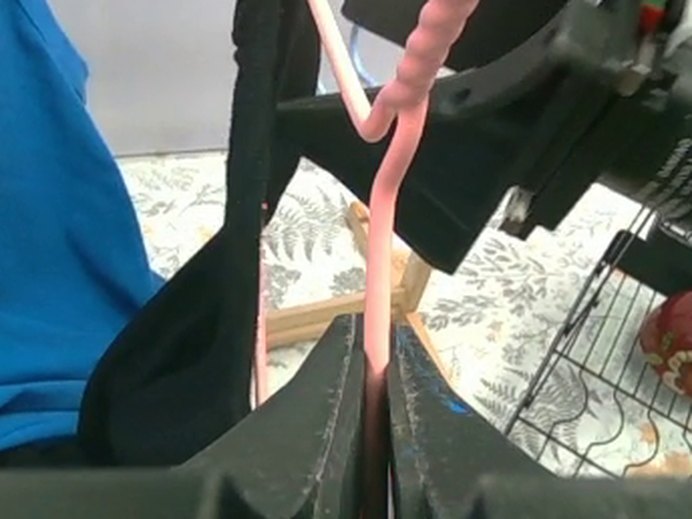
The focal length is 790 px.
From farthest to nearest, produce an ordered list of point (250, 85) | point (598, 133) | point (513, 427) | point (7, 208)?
point (513, 427) → point (7, 208) → point (250, 85) → point (598, 133)

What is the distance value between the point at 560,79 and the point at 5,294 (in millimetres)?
429

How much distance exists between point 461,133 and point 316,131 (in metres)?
0.055

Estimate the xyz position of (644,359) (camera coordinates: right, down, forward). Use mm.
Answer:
(294, 98, 764)

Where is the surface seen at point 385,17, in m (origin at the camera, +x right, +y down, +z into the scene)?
(0.015, -0.091, 0.295)

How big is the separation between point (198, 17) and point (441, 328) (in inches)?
15.08

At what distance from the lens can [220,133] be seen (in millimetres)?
884

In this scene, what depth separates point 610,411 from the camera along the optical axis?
2.346ft

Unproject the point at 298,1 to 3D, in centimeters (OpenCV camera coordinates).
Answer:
(-1.4, -8.0, 24.3)

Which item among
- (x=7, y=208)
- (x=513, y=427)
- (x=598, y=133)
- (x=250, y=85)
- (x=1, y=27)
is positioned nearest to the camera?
(x=598, y=133)

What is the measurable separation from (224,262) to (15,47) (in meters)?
0.293

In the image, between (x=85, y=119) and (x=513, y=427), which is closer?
(x=85, y=119)

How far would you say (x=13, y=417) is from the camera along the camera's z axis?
0.500 metres

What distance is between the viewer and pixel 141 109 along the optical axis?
826 mm

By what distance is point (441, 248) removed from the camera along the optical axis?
250mm

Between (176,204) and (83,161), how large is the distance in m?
0.287

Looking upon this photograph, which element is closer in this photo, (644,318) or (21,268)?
(21,268)

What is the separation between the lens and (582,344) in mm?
763

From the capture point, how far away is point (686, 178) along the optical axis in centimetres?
22.3

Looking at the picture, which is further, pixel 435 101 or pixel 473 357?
pixel 473 357

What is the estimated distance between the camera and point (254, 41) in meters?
0.239

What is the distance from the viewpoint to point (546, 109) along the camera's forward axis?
0.198 meters

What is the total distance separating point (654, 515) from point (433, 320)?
73.9 cm
